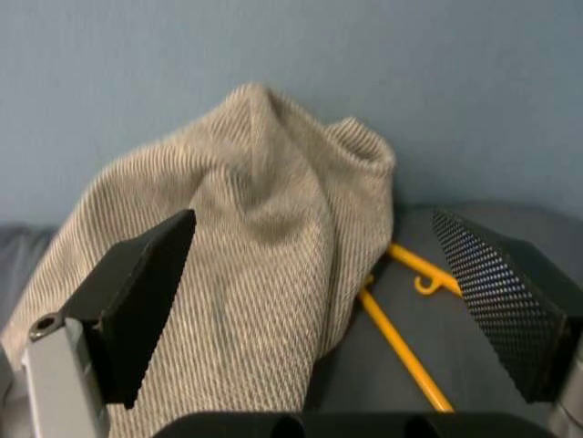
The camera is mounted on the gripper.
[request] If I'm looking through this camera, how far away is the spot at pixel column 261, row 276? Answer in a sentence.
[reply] The distance between the lens and the spot at pixel column 261, row 276 is 26.6 cm.
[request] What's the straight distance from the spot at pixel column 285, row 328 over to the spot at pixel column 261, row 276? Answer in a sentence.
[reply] The direct distance between the spot at pixel column 285, row 328 and the spot at pixel column 261, row 276 works out to 4.4 cm.
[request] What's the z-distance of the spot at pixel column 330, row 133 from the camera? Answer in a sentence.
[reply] The distance from the camera to the spot at pixel column 330, row 133 is 32.9 cm.
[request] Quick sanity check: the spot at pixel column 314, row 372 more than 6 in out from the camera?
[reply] yes
